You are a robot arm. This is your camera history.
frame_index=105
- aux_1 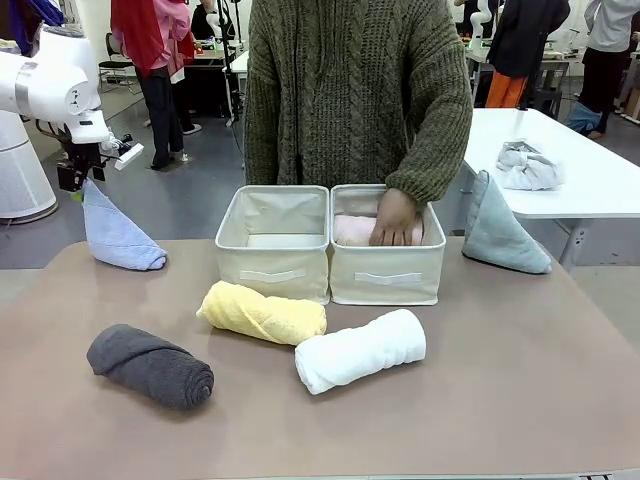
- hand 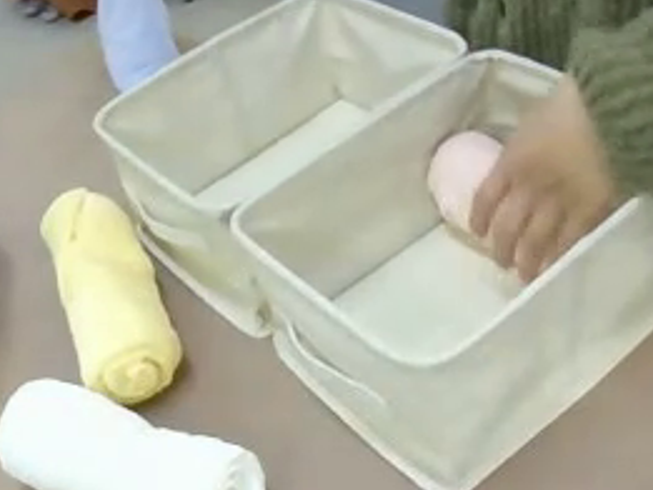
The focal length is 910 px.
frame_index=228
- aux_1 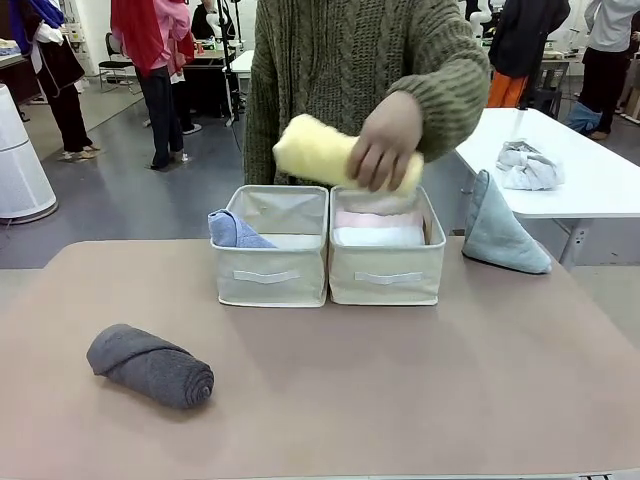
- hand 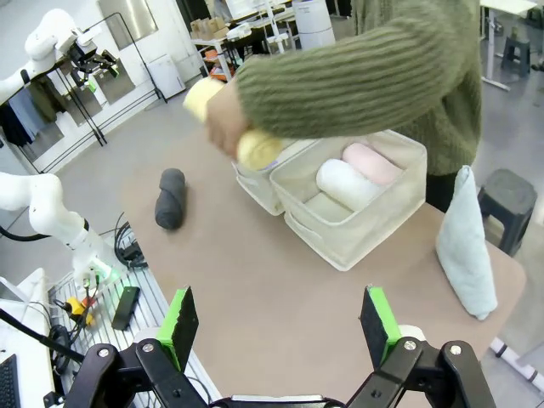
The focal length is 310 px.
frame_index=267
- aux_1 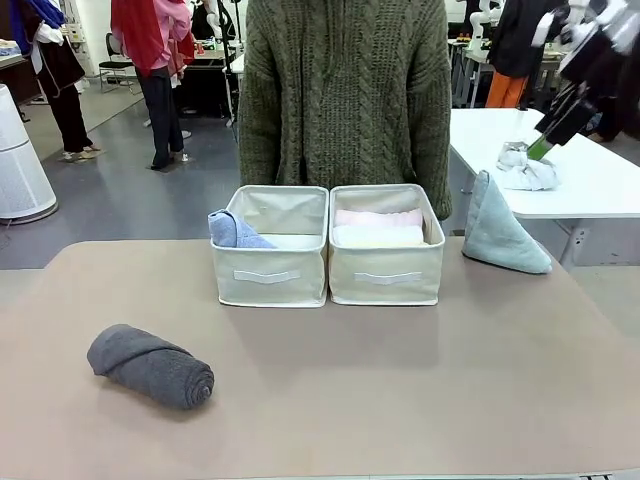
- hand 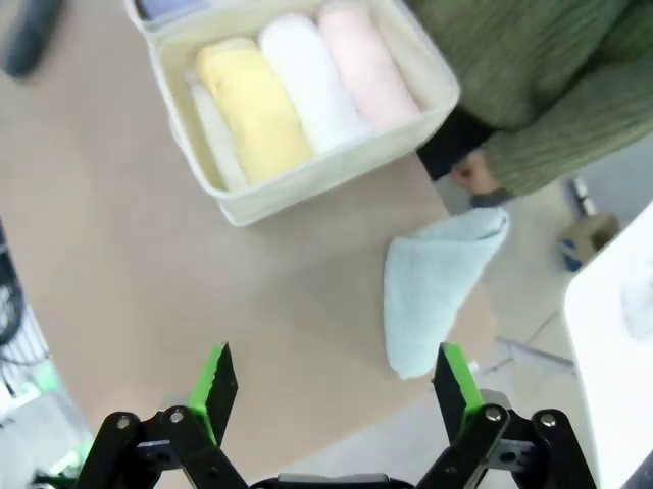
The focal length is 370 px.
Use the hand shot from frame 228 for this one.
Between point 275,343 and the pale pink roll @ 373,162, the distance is 449 mm.
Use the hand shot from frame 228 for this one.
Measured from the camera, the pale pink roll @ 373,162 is 684 mm away.
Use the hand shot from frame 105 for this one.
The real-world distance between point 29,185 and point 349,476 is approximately 550 mm.
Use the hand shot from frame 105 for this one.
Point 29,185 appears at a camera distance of 987 mm.
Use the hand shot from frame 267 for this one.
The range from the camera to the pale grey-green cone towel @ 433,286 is 348 mm.
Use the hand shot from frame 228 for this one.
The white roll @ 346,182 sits 663 mm from the camera.
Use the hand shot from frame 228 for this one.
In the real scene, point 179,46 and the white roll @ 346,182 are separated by 4337 mm, point to point.
